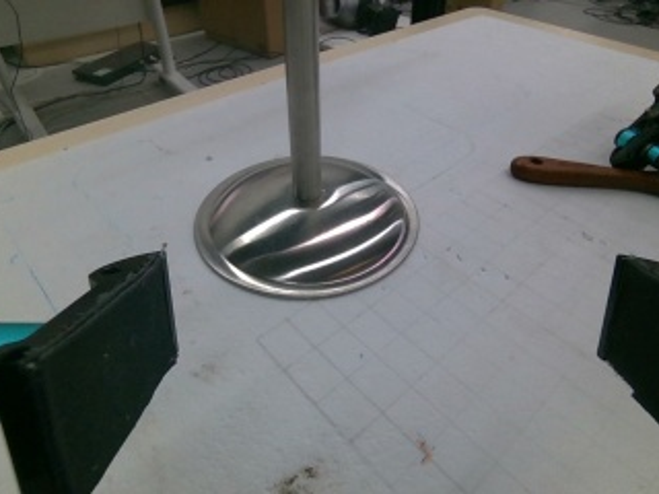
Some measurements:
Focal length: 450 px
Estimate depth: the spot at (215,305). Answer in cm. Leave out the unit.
25.1
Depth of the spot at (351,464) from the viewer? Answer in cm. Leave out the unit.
18.7
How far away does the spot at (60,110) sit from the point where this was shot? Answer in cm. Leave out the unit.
180.5
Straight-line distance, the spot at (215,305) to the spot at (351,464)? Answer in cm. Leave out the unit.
11.3
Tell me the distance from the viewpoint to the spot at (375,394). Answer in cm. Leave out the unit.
21.1
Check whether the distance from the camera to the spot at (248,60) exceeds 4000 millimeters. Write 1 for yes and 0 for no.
0
